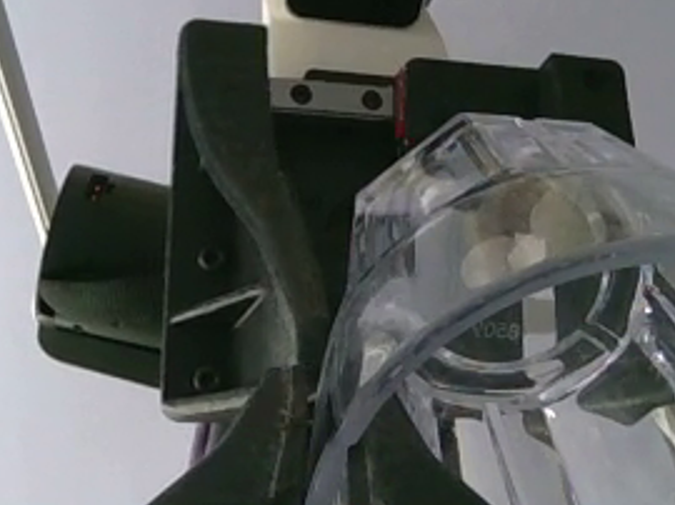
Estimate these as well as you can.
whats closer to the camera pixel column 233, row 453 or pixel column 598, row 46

pixel column 233, row 453

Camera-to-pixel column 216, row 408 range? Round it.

roughly 22 cm

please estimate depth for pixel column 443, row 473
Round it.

roughly 10 cm

